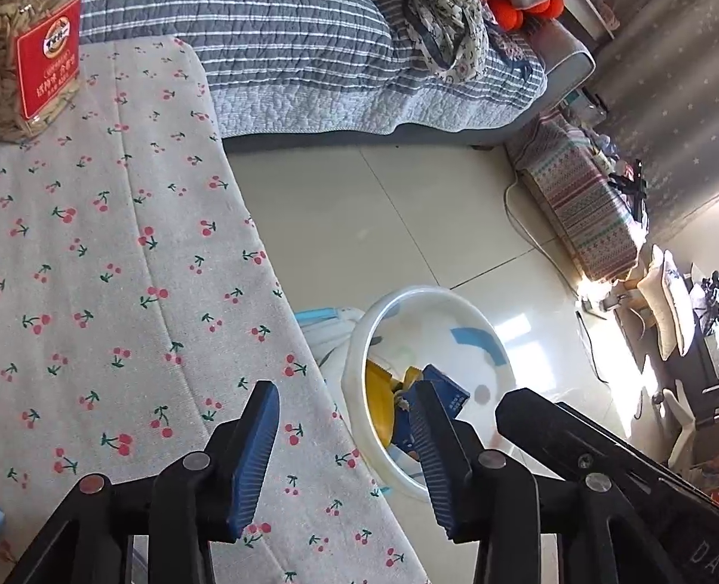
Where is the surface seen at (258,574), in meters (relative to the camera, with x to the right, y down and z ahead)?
(-0.054, 0.157, 0.154)

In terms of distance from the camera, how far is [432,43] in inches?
19.54

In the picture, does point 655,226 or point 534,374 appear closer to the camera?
point 534,374

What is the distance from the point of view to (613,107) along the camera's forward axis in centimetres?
158.5

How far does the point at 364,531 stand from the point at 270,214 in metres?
0.558

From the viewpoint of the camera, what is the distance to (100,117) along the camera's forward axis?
8.48 inches

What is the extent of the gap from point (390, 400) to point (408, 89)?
0.526 meters

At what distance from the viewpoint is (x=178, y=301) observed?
0.664ft

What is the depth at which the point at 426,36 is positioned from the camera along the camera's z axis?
48.9cm

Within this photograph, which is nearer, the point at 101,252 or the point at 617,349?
the point at 101,252

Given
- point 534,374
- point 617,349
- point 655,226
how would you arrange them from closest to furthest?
point 534,374 → point 617,349 → point 655,226

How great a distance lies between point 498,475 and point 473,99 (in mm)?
829

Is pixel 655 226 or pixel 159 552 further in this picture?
pixel 655 226

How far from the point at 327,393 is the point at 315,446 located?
1.43 inches

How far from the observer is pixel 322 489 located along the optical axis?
200 mm

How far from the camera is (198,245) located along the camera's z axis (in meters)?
0.226

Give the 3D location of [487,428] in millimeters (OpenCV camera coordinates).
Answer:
(127, 134, 329)

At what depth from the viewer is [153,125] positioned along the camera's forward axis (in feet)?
0.796

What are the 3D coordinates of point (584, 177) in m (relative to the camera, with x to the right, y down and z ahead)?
(0.784, -0.398, 1.058)

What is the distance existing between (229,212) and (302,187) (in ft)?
1.575

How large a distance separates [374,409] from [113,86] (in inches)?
15.45

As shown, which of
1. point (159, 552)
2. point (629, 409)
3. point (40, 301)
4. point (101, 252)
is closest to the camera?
point (159, 552)

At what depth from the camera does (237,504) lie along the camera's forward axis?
0.217ft
